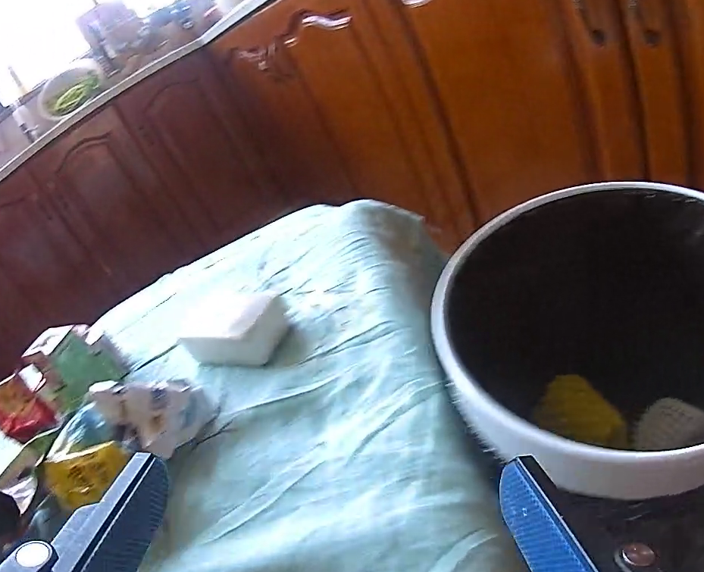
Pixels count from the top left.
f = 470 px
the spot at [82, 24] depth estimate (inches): 58.5
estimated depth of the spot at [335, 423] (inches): 9.7
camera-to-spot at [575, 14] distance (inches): 18.2
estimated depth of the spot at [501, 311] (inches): 11.1
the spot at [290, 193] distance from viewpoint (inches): 67.5
